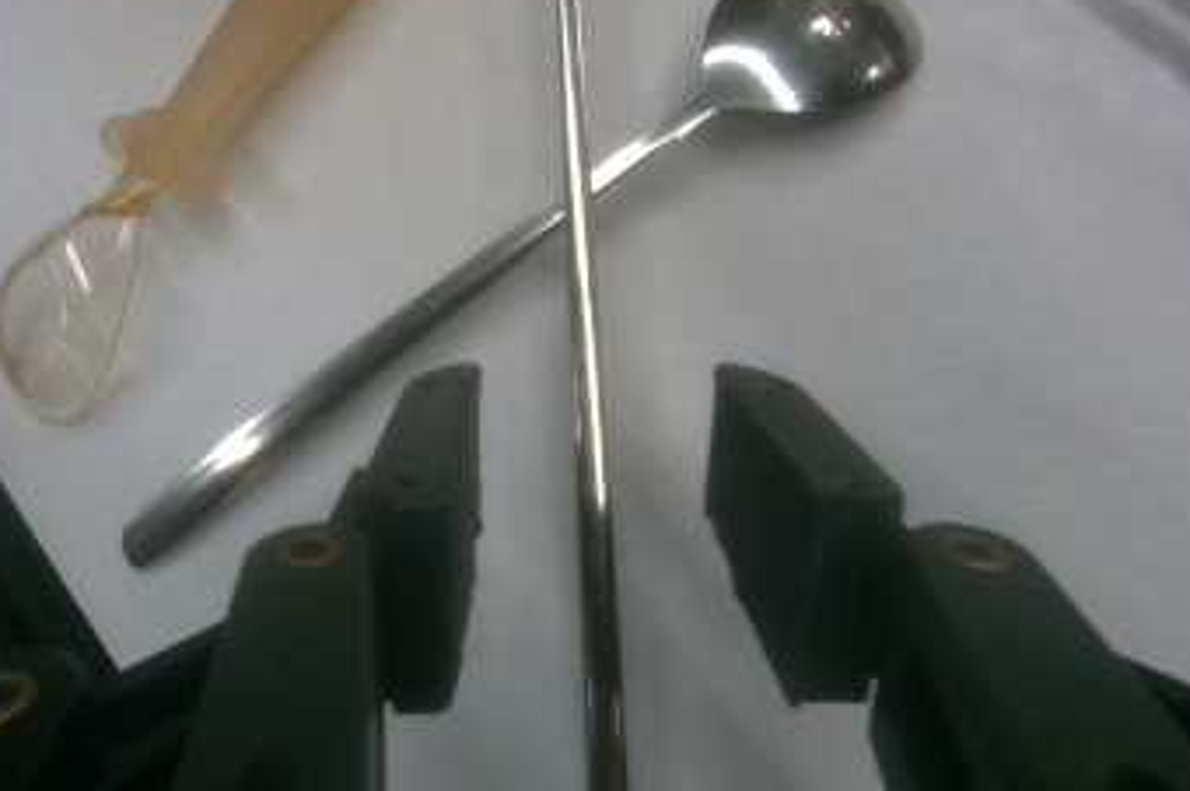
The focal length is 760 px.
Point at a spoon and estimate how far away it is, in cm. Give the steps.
Location: (68, 281)
Edges: (113, 121), (210, 185)
Apparent span = √((210 − 113)² + (185 − 121)²) = 116 px
Physical span ≈ 2.3 cm
Distance from the camera = focal length × physical span ÷ apparent span = 760 × 2.3 ÷ 116 = 15.1 cm
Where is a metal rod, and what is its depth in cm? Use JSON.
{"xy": [593, 484], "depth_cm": 13.2}
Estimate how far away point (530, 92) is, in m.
0.156
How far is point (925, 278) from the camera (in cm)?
13.9
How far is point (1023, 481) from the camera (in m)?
0.128
